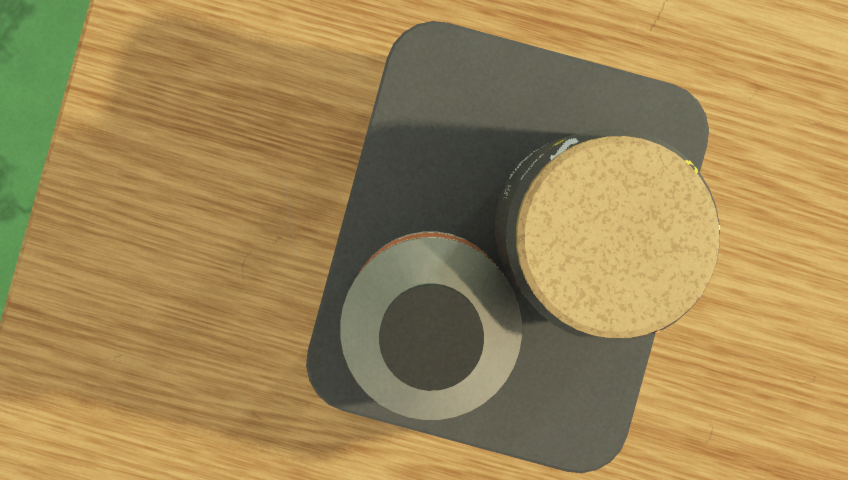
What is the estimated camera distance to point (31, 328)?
3.313 ft

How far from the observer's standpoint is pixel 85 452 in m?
1.011

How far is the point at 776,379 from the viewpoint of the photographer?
1010 mm

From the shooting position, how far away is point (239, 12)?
1.006 m

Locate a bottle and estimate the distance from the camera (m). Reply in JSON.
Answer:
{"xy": [430, 326], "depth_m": 0.667}

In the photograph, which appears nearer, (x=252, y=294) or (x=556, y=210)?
(x=556, y=210)

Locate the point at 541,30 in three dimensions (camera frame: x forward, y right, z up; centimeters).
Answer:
(100.6, 5.0, 9.0)

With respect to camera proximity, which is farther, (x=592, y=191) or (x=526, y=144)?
(x=526, y=144)

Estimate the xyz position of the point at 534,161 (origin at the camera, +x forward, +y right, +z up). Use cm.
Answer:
(68.3, 3.2, 2.3)

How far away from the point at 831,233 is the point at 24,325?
0.349 meters

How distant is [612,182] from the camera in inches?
25.77

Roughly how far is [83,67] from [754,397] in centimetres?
32.1

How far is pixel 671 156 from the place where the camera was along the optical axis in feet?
2.149

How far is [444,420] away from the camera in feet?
2.596

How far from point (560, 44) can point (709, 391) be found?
0.162 meters

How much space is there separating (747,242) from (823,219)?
34 millimetres

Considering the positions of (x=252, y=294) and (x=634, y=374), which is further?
(x=252, y=294)

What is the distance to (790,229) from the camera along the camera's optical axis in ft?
3.309
